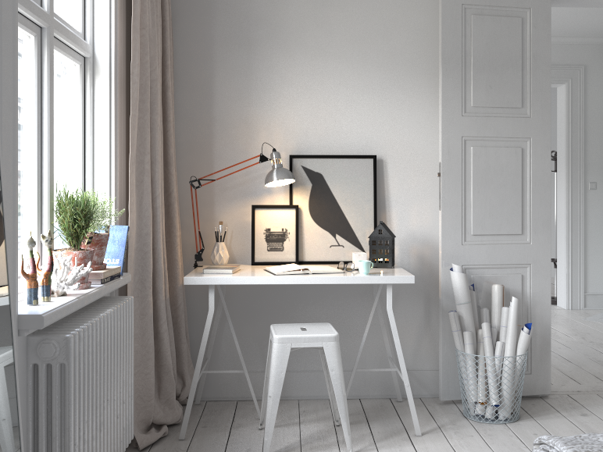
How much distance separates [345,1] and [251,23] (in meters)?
0.55

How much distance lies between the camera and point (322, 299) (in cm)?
398

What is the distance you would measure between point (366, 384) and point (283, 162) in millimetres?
1356

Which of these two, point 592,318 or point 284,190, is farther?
point 592,318

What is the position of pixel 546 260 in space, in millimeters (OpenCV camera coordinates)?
(1399, 196, 3930)

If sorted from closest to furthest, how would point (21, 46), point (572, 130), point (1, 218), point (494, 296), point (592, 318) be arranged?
1. point (1, 218)
2. point (21, 46)
3. point (494, 296)
4. point (592, 318)
5. point (572, 130)

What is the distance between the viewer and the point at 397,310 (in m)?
3.99

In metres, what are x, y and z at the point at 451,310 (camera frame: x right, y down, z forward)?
(0.83, 0.47, 3.84)

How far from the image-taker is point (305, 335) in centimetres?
315

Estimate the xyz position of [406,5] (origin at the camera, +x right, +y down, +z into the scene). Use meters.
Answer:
(0.60, -1.26, 3.92)

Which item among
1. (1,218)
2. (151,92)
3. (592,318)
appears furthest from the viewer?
(592,318)

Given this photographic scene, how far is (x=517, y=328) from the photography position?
3.69 metres

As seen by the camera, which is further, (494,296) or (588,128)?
(588,128)

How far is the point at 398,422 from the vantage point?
3.57m

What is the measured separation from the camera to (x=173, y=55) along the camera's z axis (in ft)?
12.8

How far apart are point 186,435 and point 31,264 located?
1.56 m

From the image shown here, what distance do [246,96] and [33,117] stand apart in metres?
1.66

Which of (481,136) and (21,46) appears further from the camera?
(481,136)

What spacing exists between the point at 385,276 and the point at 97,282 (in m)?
1.34

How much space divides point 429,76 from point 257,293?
5.20 feet

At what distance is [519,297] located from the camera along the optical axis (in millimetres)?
3908

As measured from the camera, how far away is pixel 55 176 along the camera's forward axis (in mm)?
2699

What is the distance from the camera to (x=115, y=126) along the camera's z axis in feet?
9.98
